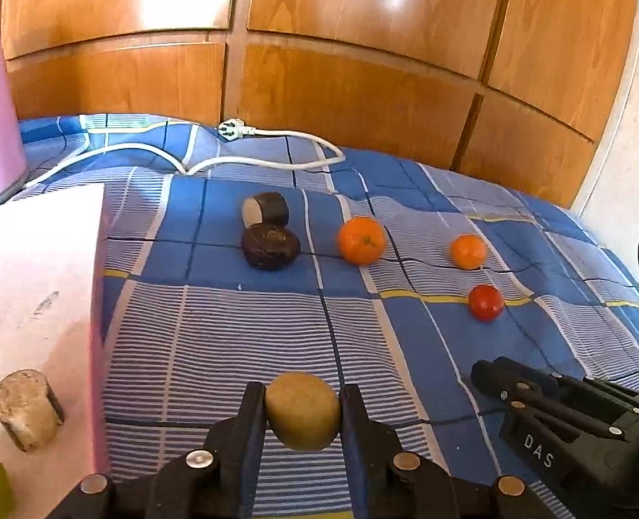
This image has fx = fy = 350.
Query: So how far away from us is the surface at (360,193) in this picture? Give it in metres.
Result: 0.384m
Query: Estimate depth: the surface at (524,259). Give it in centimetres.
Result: 35.3cm
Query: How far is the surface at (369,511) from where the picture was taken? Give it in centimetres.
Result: 6.1cm
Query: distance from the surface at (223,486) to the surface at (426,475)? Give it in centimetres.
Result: 4.8cm
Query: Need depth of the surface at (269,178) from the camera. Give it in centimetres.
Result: 37.3cm
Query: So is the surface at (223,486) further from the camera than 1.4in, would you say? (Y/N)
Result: Y
